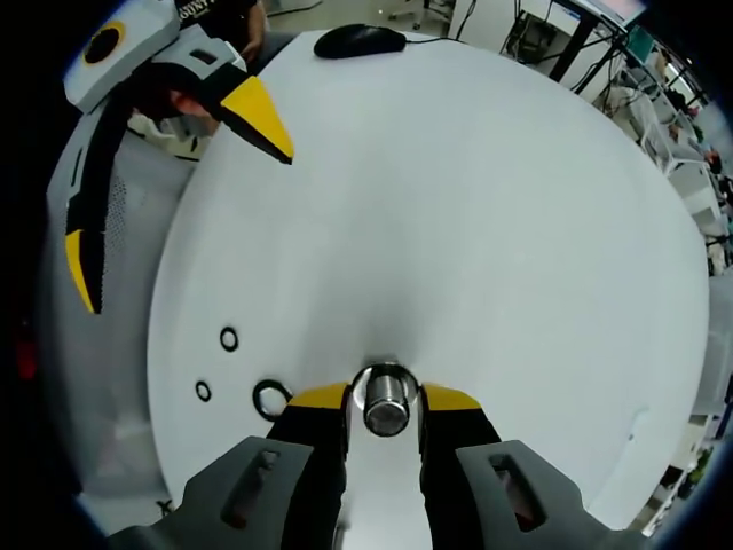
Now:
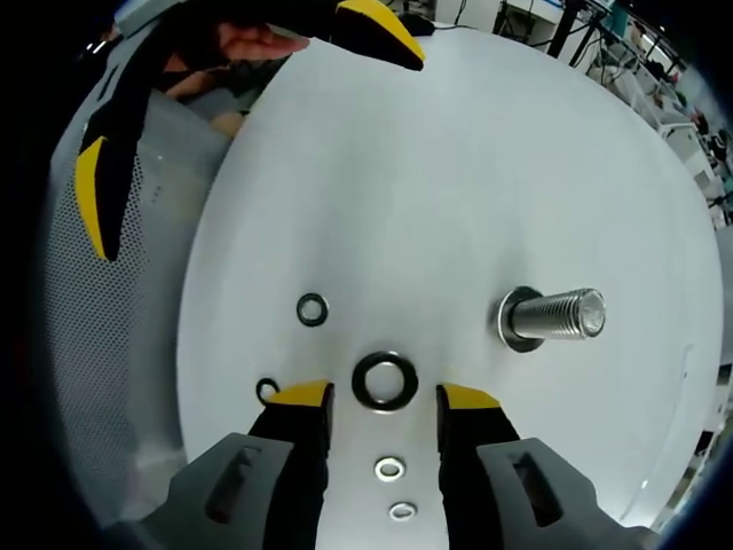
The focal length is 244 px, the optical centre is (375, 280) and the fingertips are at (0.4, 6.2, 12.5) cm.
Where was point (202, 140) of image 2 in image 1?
[164, 174]
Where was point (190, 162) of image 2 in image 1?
[155, 190]
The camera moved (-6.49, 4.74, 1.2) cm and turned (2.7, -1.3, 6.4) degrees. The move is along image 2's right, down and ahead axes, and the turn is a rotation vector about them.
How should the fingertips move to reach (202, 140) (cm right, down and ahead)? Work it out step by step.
Same point in image 1: (164, 174)
Lens distortion: too large to triangulate
Depth: about 14.4 cm
Right of the camera: about -14.9 cm
Down from the camera: about -12.1 cm
Offset = (right, down, depth) - fingertips = (-14.9, -12.1, 14.4) - (0.4, 6.2, 12.5) = (-15.3, -18.3, 1.9) cm
Between the fingers? no
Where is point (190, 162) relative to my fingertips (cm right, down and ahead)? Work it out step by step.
Same point in image 1: (155, 190)
Lens distortion: too large to triangulate
Depth: about 14.1 cm
Right of the camera: about -15.4 cm
Down from the camera: about -9.8 cm
Offset = (right, down, depth) - fingertips = (-15.4, -9.8, 14.1) - (0.4, 6.2, 12.5) = (-15.8, -16.0, 1.6) cm
Between the fingers? no
